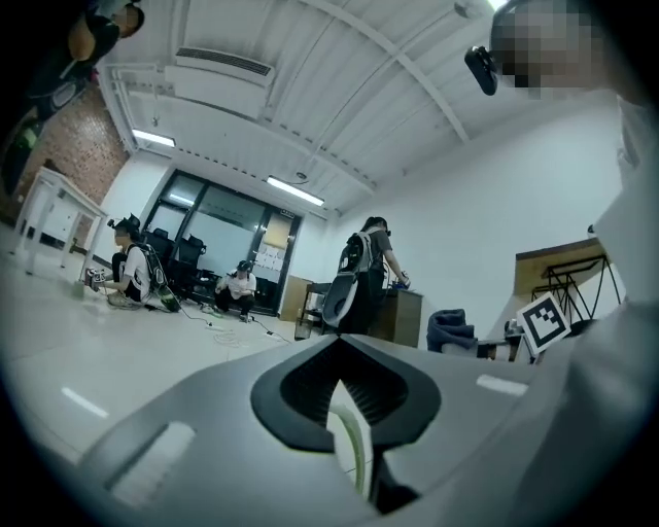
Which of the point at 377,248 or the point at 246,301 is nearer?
the point at 377,248

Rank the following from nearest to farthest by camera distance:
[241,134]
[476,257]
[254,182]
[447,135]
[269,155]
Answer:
[476,257] < [447,135] < [241,134] < [269,155] < [254,182]

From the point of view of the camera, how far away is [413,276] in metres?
1.775

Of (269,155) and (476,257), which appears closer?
(476,257)

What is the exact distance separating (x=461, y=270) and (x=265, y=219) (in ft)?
12.854

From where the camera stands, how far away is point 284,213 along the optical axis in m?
3.857

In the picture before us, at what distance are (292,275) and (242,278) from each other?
4.103ft

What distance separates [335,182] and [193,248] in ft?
9.841

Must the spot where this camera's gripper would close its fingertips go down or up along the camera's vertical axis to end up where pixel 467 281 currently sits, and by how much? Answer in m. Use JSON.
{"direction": "down", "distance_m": 0.147}

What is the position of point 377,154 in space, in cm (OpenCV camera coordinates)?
(73.1, -181.1, 230.2)

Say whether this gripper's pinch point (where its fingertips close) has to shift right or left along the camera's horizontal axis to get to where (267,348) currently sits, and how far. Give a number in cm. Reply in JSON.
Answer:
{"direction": "left", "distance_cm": 61.4}

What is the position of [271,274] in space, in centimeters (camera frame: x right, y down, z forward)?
(-146.6, 31.4, 345.1)

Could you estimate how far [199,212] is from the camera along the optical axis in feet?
9.116

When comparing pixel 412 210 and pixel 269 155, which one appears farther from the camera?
pixel 269 155

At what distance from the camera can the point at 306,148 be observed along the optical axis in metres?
2.173

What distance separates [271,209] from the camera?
3704 millimetres

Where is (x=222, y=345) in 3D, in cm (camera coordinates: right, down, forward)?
(-88.4, 67.2, 98.7)

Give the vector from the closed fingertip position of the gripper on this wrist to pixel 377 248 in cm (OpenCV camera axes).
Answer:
(41.0, -17.3, 137.0)

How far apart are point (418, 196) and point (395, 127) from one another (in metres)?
1.089

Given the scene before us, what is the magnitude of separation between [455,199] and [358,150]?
5.647 feet

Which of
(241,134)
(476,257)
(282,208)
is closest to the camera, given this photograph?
(476,257)

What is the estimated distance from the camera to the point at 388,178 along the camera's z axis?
2.719 metres

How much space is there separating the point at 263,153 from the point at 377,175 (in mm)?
2280

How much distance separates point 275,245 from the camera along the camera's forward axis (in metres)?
3.612

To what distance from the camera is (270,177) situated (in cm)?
251.6

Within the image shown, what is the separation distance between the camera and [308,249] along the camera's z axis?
371.7cm

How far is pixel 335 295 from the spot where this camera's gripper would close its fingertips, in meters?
1.337
